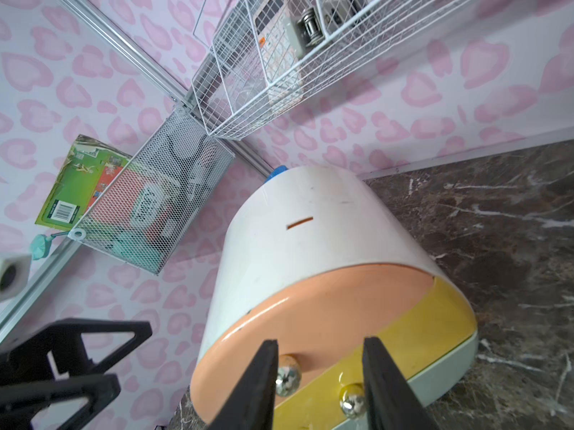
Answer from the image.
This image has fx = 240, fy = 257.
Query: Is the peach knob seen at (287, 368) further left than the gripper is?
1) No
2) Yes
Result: 2) Yes
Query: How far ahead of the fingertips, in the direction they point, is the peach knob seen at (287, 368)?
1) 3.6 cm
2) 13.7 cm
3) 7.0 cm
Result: 1) 3.6 cm
